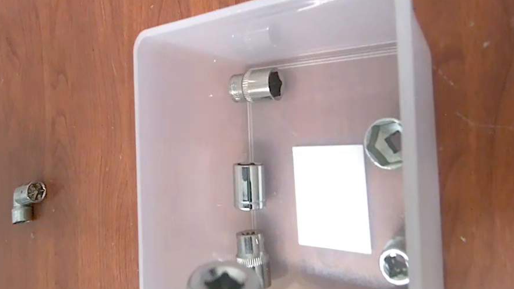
Q: 0.02 m wide hole, the white square pass or not
(yes/no)
A: No
